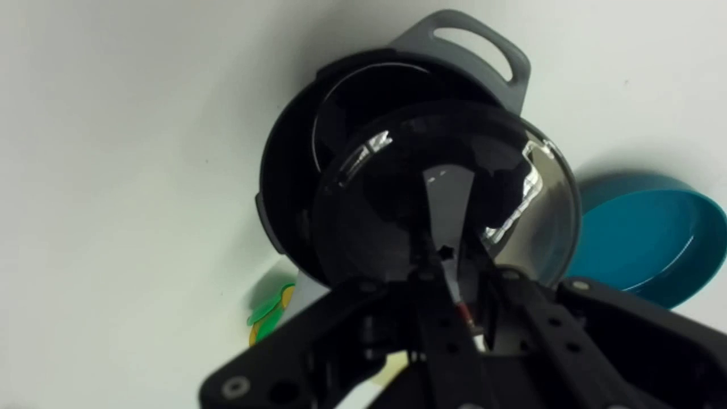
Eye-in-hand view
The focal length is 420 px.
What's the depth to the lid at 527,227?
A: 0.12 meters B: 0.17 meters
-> B
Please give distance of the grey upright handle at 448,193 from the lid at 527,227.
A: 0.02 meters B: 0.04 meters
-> B
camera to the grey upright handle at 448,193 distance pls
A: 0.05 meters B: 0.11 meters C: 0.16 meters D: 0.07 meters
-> C
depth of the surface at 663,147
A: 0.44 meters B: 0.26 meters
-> B
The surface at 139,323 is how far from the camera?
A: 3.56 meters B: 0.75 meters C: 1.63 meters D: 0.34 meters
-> D
